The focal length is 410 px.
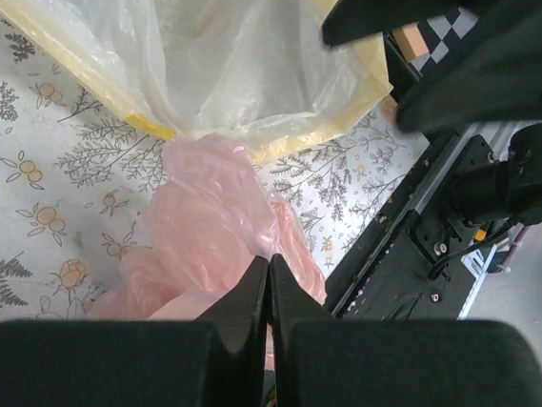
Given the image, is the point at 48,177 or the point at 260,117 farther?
the point at 260,117

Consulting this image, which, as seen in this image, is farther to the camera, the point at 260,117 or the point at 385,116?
the point at 385,116

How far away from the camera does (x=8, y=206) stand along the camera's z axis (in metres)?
0.28

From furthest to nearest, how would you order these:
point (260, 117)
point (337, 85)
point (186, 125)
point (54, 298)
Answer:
point (337, 85) → point (260, 117) → point (186, 125) → point (54, 298)

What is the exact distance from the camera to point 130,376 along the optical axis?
0.103ft

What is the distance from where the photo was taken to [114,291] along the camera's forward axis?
28.4 cm

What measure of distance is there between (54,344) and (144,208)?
297 millimetres

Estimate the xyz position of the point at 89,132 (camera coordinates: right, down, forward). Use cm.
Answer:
(-13.8, -5.4, 31.2)

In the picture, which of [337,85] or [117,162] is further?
[337,85]

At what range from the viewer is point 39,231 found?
28.2 centimetres

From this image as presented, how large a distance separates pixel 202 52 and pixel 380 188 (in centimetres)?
22.9

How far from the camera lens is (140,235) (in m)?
0.31

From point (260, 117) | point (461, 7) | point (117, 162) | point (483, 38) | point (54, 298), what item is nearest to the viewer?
point (483, 38)

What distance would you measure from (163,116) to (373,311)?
26.6 centimetres

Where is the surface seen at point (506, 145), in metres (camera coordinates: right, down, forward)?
(0.332, -0.082, 0.570)

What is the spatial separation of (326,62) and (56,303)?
0.34 metres

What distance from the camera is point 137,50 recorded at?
286mm

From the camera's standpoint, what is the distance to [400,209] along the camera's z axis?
0.45 meters

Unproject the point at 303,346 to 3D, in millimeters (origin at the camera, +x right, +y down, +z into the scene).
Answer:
(3, 12, 36)

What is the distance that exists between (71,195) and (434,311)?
368 millimetres

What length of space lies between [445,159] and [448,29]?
0.531 feet

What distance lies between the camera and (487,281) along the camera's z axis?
487 millimetres

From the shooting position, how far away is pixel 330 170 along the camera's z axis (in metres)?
0.41
